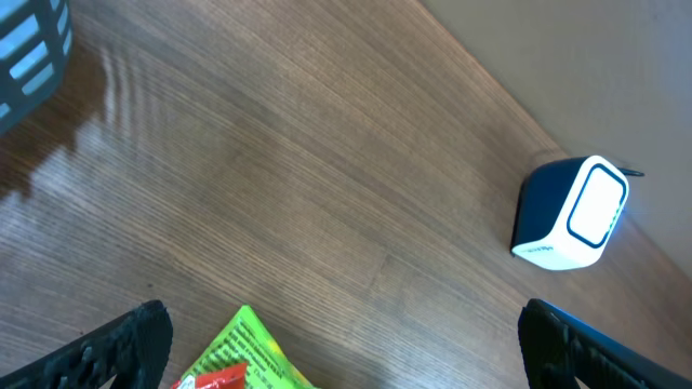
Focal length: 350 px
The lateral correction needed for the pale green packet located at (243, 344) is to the left.
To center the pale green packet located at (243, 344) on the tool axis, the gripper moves 3 inches to the left and 5 inches down.
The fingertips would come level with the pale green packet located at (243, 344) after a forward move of 4 inches.
